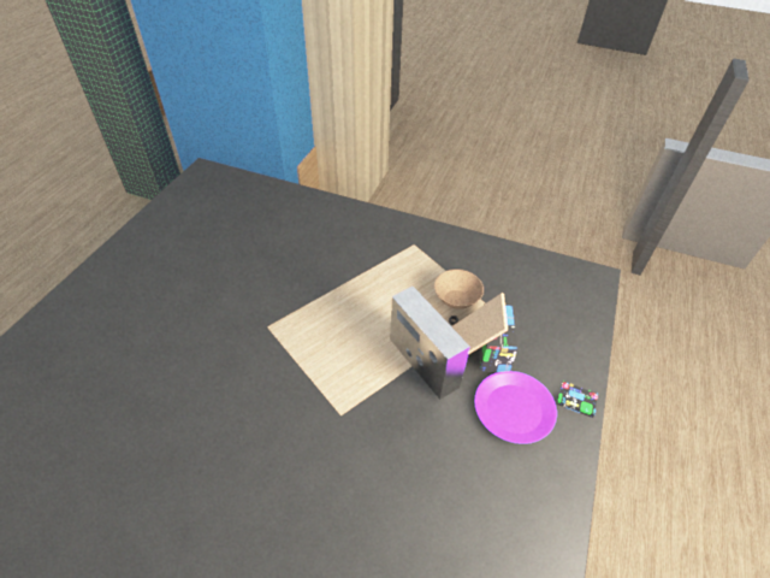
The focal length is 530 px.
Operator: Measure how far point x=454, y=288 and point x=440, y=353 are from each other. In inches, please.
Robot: 11.8
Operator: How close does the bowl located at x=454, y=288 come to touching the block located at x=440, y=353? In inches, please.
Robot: 3.3
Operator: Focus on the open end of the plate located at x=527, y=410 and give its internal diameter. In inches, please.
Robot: 5.8
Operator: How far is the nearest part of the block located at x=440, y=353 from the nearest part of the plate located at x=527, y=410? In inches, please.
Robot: 1.3
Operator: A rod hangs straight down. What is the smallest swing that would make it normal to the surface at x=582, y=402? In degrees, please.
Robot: 11
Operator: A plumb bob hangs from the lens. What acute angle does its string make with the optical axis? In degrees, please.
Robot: 42
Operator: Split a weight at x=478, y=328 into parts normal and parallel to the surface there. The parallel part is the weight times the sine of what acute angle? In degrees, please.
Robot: 54
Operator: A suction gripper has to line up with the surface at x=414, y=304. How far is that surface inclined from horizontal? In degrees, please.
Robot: 0
